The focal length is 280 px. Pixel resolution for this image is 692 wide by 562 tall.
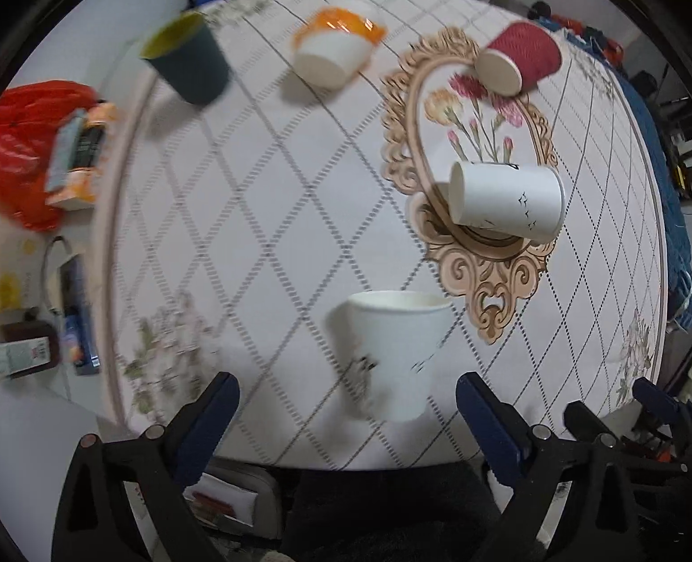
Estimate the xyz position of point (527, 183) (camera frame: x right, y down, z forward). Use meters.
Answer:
(0.152, -0.084, 0.184)

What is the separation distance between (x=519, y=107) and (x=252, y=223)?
1.185ft

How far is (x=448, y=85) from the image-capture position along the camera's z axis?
0.826 ft

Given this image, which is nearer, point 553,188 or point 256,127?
point 553,188

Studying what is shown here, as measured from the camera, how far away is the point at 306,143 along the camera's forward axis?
0.250m

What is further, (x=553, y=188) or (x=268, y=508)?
(x=268, y=508)

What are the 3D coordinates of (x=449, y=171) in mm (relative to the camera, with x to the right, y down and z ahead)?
(105, -113, 250)

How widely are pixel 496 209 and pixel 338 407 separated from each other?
22.8 cm

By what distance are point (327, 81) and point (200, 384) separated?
0.334 m

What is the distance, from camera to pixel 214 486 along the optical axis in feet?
1.762

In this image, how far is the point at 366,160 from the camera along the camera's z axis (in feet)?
0.819

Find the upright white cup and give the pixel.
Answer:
[396, 352]

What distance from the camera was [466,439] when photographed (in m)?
0.244

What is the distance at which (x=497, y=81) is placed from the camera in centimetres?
21.5

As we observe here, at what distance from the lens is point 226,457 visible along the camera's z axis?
24.6 cm

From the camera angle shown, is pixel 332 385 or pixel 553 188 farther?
pixel 332 385

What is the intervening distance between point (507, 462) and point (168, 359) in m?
0.309

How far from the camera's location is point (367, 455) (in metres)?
0.245
